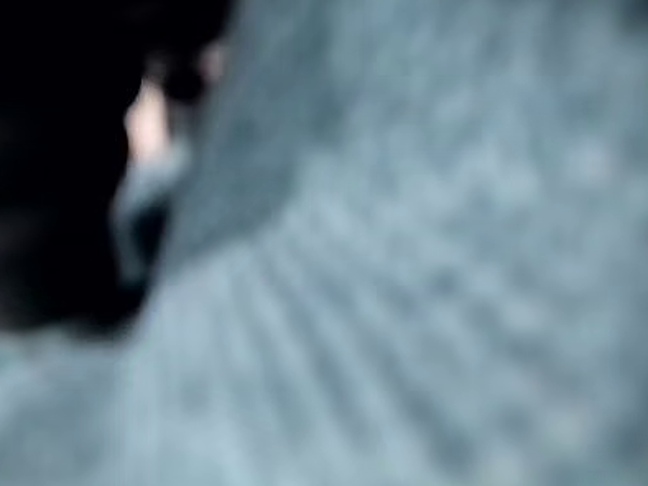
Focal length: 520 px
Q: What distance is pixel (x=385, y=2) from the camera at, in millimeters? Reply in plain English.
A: Seen from the camera, pixel (x=385, y=2) lies at a depth of 68 millimeters.
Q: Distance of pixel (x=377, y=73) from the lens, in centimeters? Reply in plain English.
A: Pixel (x=377, y=73) lies at roughly 6.7 centimeters from the camera.
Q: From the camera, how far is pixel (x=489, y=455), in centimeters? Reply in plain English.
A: Measured from the camera, pixel (x=489, y=455) is 4.5 centimeters away.
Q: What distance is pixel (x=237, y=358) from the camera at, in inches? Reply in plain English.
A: The depth of pixel (x=237, y=358) is 1.6 inches.
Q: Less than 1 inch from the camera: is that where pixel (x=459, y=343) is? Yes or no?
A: no
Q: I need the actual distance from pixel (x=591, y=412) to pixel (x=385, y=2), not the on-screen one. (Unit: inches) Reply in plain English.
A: A string stretched from pixel (x=591, y=412) to pixel (x=385, y=2) would measure 2.0 inches.
